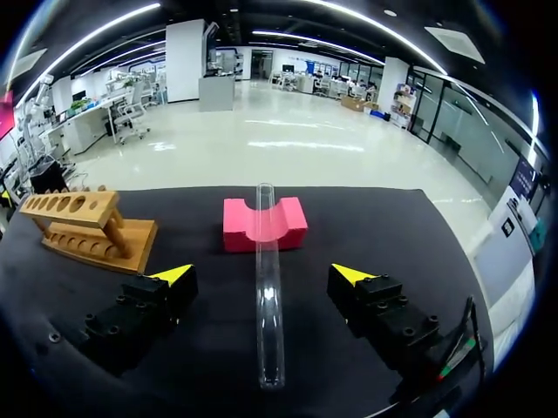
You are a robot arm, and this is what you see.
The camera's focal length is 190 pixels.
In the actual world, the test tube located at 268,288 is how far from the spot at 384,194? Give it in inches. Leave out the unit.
11.0
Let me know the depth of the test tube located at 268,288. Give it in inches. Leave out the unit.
5.9
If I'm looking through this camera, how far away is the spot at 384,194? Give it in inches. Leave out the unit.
11.6
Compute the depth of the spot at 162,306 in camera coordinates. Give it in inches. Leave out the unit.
2.6
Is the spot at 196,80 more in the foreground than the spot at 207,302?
No.
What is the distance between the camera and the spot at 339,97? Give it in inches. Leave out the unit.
206.4
